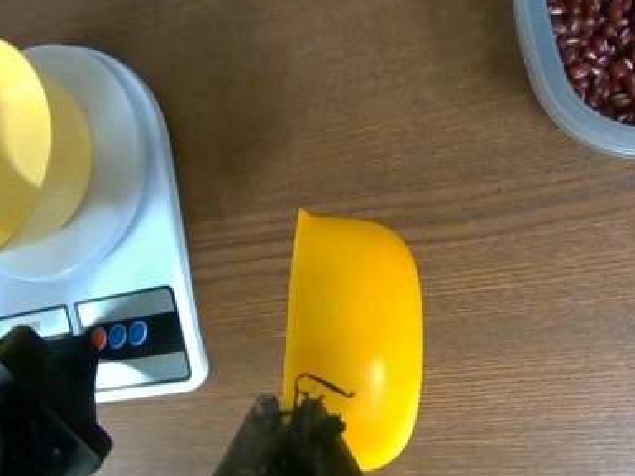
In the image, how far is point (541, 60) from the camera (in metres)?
0.21

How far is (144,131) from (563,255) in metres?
0.23

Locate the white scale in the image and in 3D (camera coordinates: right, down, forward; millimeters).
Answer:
(159,212), at (-91, -15, 305)

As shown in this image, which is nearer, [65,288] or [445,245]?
[445,245]

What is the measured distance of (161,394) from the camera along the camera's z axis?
1.063 feet

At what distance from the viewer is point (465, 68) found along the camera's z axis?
0.29 meters

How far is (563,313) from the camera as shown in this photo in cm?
26.9

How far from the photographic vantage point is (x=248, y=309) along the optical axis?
1.024 ft

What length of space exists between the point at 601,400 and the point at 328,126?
0.20 metres

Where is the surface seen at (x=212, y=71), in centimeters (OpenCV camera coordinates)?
(-6.5, -10.2, 32.6)

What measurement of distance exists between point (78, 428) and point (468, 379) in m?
0.19

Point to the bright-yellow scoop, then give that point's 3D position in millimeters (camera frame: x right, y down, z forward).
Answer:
(358, 328), at (9, 19, 117)

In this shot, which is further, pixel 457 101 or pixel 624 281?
pixel 457 101

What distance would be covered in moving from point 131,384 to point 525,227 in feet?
0.78

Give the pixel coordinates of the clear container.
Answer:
(564, 96)

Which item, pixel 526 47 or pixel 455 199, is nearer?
pixel 526 47

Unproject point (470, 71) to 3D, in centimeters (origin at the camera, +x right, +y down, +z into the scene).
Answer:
(8.1, -8.8, 28.6)

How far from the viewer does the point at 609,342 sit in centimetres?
26.3

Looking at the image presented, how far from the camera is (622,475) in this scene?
0.851 ft

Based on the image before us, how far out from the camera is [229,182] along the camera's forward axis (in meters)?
0.32
